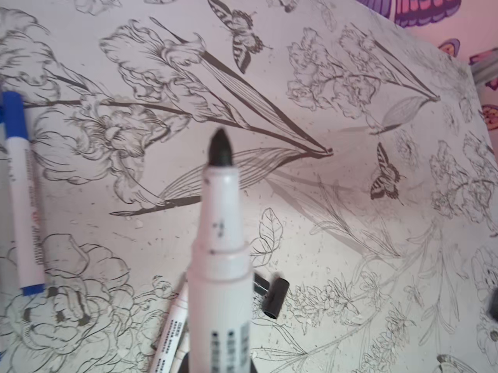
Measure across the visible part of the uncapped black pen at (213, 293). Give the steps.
Physical span ≈ 1.4 cm
Endpoints: (189, 293), (252, 293)
Span in the image = 252 - 189 = 63 px
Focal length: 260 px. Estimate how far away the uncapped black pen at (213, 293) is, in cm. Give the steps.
Distance from the camera = focal length × physical span / span in the image = 260 × 1.4 / 63 = 5.8 cm
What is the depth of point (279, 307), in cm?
24.2
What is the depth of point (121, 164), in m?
0.223
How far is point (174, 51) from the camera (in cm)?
26.9
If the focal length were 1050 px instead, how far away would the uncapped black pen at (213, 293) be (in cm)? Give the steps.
Distance from the camera = focal length × physical span / span in the image = 1050 × 1.4 / 63 = 23.3 cm
